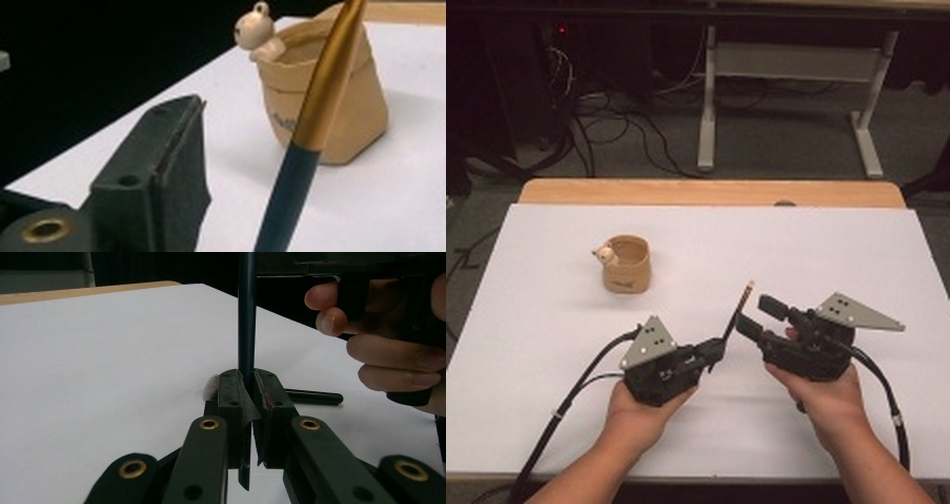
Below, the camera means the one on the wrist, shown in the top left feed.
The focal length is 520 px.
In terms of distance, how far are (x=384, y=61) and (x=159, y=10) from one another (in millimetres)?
855

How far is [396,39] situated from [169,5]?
2.747ft

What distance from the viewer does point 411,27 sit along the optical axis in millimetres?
480

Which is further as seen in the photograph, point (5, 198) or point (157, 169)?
point (5, 198)

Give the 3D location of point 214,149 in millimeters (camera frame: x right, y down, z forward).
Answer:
(-5, 19, 415)

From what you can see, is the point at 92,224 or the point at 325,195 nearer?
the point at 92,224

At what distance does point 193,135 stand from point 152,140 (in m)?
0.01

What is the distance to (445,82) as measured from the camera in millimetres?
370

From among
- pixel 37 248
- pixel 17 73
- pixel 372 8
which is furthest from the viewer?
pixel 17 73

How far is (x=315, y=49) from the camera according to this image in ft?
1.19

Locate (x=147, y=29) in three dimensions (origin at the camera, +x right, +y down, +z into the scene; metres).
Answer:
(-0.165, -0.217, 1.206)

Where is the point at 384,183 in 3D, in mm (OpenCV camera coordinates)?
(97, 34, 301)

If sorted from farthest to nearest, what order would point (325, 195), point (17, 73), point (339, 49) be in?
point (17, 73) → point (325, 195) → point (339, 49)

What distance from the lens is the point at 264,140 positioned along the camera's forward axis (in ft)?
1.31

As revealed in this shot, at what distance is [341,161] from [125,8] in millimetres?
926

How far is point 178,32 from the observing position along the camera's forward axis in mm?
1254

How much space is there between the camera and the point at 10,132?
42.07 inches

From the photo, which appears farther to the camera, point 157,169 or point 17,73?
point 17,73

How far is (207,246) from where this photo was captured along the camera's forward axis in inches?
12.42

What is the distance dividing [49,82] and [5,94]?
3.27 inches

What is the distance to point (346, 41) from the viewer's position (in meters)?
0.11

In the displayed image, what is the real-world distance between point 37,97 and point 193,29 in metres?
0.39

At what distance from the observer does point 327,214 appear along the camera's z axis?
11.69 inches
